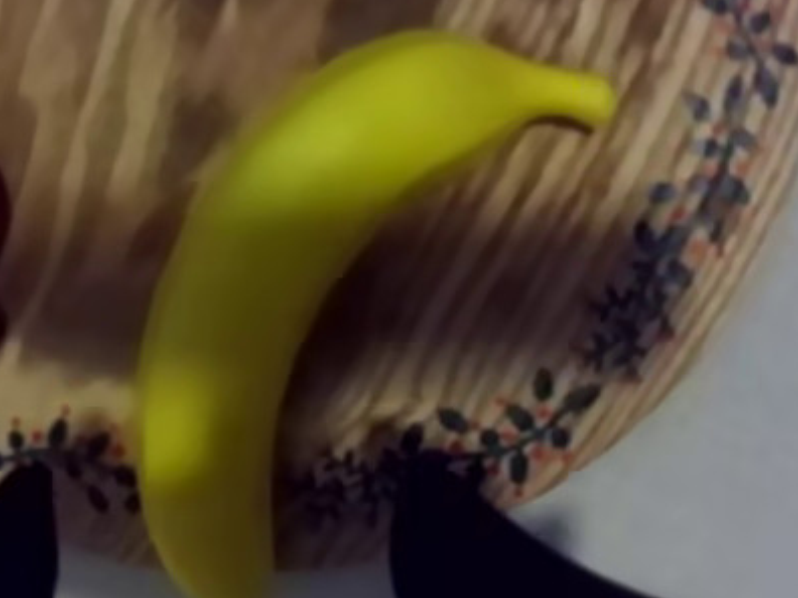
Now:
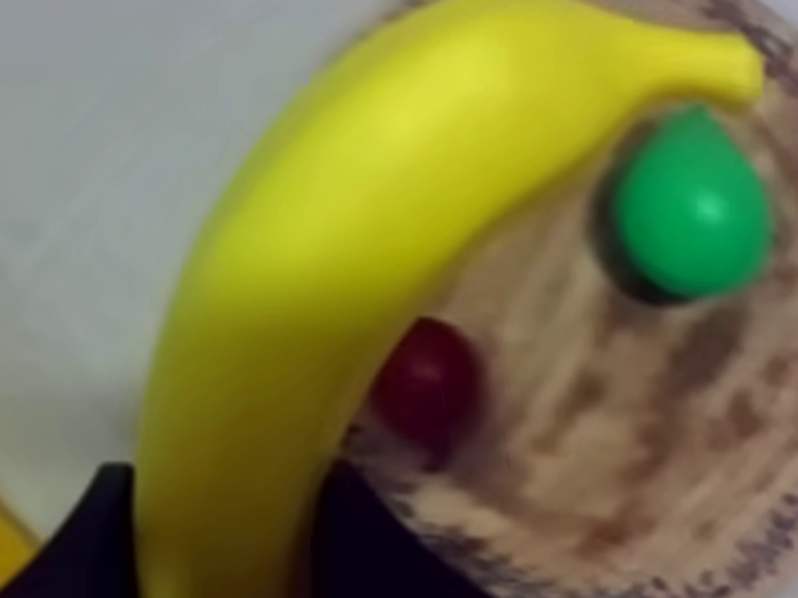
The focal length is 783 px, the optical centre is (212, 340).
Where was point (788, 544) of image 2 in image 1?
[691, 273]
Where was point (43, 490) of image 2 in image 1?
out of view
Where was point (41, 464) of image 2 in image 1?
out of view
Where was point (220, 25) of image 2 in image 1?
out of view
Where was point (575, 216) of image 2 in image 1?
out of view
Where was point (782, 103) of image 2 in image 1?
out of view
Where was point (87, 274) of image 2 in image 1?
out of view
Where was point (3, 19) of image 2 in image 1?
out of view
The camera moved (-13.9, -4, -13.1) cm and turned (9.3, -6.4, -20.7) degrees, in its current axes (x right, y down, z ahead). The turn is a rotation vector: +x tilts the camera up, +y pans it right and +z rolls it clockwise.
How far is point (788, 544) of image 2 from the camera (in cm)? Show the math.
In image 1: (691, 273)
Lens distortion: too large to triangulate
Depth: about 28.2 cm
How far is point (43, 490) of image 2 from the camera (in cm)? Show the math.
In image 1: out of view, so can't triangulate
Depth: about 42.4 cm
